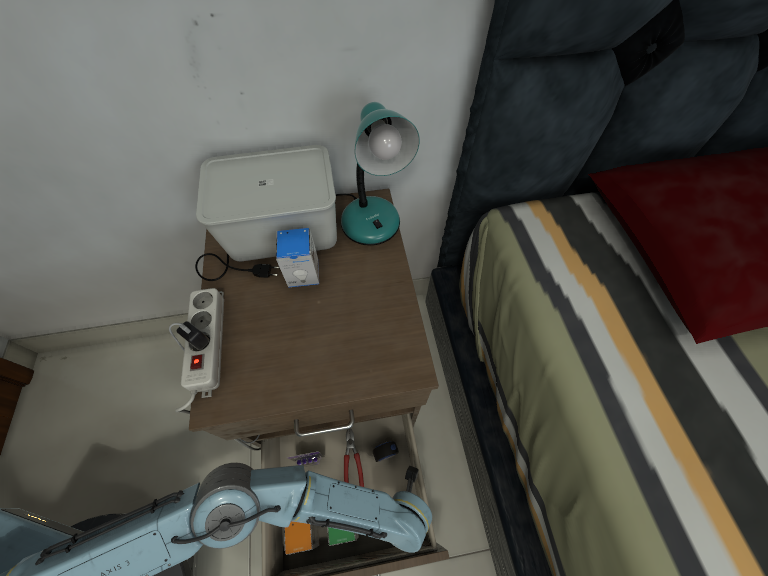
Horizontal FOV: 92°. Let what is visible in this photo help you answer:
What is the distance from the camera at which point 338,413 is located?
75.4 centimetres

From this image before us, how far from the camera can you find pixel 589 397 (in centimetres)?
63.2

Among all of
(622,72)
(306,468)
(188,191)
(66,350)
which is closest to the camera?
(622,72)

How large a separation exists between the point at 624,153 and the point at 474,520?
1.05 m

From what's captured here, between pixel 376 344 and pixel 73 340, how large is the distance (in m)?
1.23

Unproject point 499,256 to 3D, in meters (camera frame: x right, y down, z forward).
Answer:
(0.253, -0.069, 0.810)

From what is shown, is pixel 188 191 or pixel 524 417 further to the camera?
pixel 188 191

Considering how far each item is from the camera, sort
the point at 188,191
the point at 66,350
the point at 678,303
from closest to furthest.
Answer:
the point at 678,303 → the point at 188,191 → the point at 66,350

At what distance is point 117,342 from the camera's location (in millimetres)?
1364

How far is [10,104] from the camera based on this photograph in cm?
63.1

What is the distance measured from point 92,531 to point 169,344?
0.88m

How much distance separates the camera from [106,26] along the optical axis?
0.56m

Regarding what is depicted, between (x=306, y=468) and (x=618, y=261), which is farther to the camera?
(x=306, y=468)

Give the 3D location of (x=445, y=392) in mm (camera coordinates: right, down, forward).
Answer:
(211, 359, 1271)

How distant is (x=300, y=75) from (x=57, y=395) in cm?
136.1

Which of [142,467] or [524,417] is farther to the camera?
[142,467]

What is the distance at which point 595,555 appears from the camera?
1.940 ft

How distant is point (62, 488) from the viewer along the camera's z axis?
1.12 m

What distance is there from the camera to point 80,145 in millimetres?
714

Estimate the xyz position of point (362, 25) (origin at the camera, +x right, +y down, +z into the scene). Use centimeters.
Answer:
(-3.6, -44.0, 62.1)

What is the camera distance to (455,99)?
2.519 ft

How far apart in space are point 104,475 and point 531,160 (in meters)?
1.49

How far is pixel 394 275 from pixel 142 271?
2.497 ft
